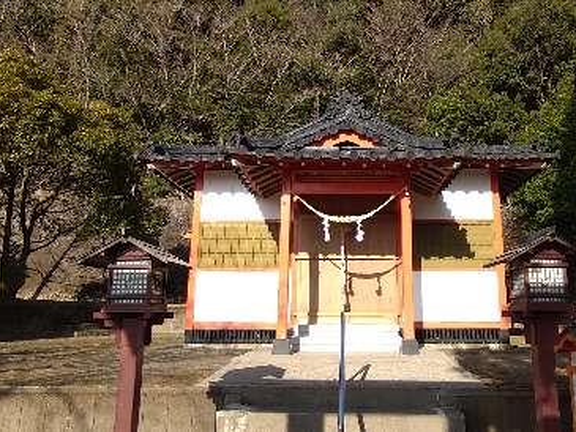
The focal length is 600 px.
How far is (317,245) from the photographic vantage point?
48.0 ft

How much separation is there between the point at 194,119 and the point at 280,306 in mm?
18902

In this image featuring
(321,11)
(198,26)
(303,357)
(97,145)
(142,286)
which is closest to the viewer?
(142,286)

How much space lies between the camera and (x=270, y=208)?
14.7m

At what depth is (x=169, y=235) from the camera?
27.4m

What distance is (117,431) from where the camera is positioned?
23.2ft

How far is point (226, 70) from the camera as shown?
105 feet

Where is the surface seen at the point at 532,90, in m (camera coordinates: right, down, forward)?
(12.62, -6.49, 29.93)

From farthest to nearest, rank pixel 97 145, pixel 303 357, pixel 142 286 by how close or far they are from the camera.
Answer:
1. pixel 97 145
2. pixel 303 357
3. pixel 142 286

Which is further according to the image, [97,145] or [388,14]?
[388,14]

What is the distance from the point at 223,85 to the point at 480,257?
68.3 ft

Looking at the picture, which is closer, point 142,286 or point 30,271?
point 142,286

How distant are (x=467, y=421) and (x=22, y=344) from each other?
39.5 feet

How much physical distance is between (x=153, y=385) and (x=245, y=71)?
83.5 ft

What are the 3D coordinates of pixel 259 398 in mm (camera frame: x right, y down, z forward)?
(-387, 2571, 8575)

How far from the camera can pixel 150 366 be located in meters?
11.3

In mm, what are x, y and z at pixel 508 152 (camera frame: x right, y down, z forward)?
(5173, -1501, 13634)

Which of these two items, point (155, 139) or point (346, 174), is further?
point (155, 139)

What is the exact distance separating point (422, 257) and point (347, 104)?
4157 millimetres

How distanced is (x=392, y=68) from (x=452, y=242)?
22114 mm

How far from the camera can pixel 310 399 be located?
8.38 metres

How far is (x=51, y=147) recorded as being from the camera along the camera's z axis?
2107 centimetres

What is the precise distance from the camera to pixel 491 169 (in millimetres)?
14162
